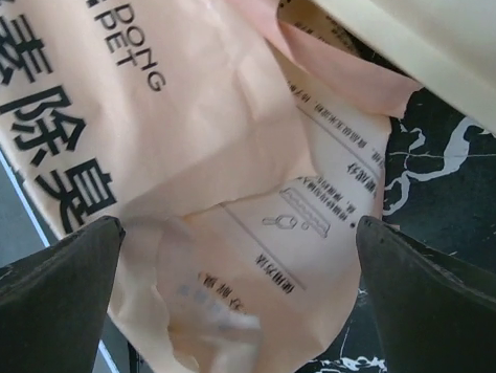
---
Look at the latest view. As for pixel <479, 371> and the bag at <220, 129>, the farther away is the bag at <220, 129>.
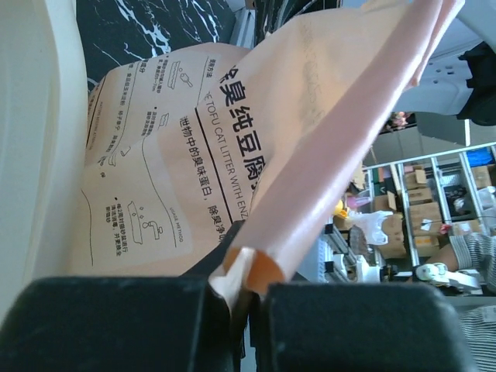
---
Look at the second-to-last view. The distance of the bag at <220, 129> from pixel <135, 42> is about 4.3 cm.
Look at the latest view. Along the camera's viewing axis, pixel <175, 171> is 15.4 cm out.
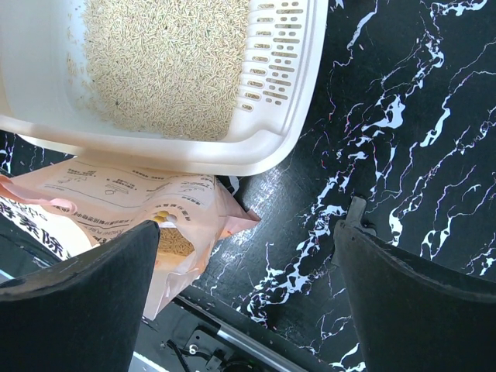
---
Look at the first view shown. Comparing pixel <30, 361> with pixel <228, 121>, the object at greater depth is pixel <228, 121>.
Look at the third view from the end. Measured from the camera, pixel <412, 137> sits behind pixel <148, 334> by 8.8 cm.
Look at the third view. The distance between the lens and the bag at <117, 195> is 28.7 cm.
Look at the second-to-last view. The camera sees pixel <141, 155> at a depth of 16.1 cm.
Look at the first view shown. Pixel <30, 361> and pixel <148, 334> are 6.3 cm apart.
